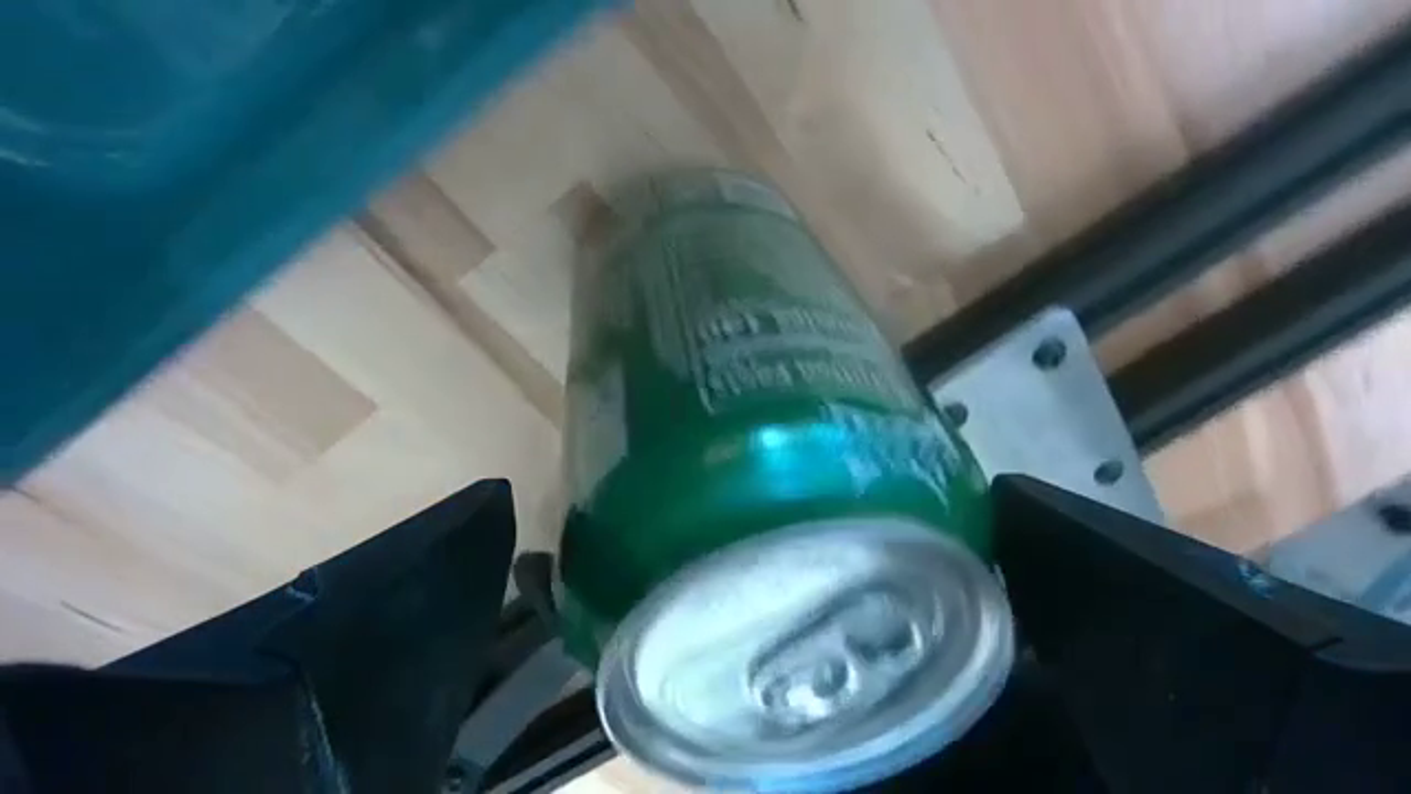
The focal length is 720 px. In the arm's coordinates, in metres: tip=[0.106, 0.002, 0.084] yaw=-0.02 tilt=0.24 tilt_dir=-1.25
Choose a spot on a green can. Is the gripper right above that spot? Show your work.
Green can: at (759, 442)
Going straight down, the gripper lands at: (768, 513)
Gap right in the picture ≈ -0.004 m
Gap up in the picture ≈ 0.023 m
Picture right, in the arm's axes = (cos(yaw), sin(yaw)) = (cos(-0.02), sin(-0.02)) = (1.000, -0.020)
Picture up, in the arm's axes = (-sin(yaw), cos(yaw)) = (0.020, 1.000)
Move = gap right · picture right + gap up · picture up = -0.004 · (1.000, -0.020) + 0.023 · (0.020, 1.000) = (-0.004, 0.023) m
New position = tip + move = (0.106, 0.002) + (-0.004, 0.023) = (0.102, 0.025) m
Length of the move = √((-0.004)² + 0.023²) = 0.023 m
Lined up (within 0.02 m)? 0.023 ≥ 0.02, so no
